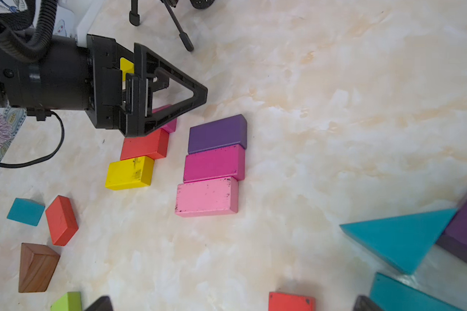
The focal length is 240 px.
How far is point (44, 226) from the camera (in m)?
0.352
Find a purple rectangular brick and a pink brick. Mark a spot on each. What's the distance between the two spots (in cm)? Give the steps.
Purple rectangular brick: at (224, 132), depth ≈ 23.7 cm
Pink brick: at (204, 197), depth ≈ 22.2 cm
Gap in the image plane ≈ 6.0 cm
Depth gap = 23.7 - 22.2 = 1.5 cm
Distance = √(gap in the image plane² + depth gap²) = √(6.0² + 1.5²) = 6.2 cm
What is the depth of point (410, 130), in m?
0.177
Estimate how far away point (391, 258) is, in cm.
13.3
